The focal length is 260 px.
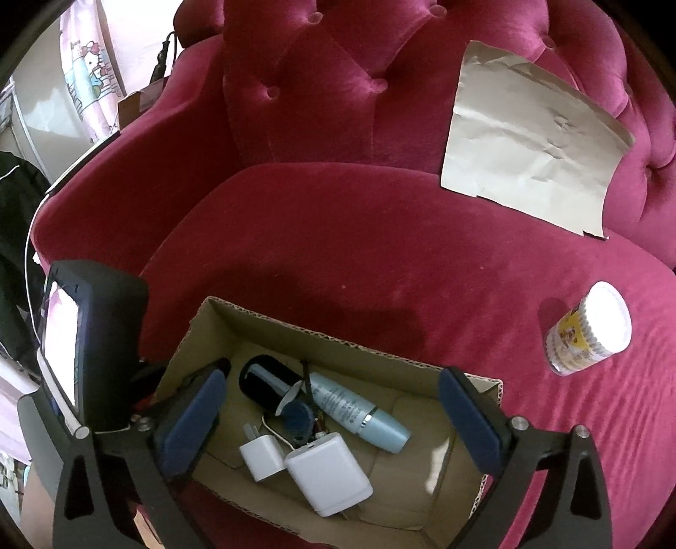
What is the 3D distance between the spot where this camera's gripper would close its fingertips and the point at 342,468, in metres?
0.074

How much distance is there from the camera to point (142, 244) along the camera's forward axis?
12.20 inches

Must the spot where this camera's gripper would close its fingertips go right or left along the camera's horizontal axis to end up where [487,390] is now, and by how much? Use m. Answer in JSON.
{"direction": "right", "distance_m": 0.093}

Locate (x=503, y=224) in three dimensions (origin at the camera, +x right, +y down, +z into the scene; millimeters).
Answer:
(215, -85, 270)

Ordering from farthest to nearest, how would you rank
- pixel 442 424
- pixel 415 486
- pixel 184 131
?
pixel 184 131
pixel 442 424
pixel 415 486

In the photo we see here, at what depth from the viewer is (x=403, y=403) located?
18.3cm

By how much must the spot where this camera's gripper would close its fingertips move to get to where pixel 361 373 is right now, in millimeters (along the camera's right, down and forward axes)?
(19, 21, 50)

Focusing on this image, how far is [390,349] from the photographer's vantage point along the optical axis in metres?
0.211

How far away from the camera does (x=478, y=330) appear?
0.208 m

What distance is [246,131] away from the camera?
40.2cm

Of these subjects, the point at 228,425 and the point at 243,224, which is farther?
the point at 243,224

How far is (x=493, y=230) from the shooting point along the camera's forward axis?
0.874 feet

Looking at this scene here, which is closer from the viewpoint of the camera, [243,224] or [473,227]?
[473,227]

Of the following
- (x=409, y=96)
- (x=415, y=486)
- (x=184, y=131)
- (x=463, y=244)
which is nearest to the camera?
(x=415, y=486)

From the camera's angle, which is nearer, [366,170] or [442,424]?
[442,424]

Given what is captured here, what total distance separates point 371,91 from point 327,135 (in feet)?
0.350

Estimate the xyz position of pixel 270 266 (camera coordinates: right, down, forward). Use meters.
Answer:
(-0.069, -0.028, 0.276)

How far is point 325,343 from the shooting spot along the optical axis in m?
0.156

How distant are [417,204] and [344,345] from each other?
23.4cm

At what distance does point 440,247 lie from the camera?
26.3 cm

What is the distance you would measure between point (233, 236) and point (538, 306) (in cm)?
36.8

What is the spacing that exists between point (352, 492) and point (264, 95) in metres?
0.540

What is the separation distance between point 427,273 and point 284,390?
174mm

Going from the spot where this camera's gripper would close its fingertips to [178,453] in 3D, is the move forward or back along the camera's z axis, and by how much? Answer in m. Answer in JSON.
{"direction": "back", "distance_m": 0.069}

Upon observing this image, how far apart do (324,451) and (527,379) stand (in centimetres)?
18.3

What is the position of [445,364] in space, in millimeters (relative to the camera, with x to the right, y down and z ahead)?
(93, 60, 197)

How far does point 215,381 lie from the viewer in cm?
9.8
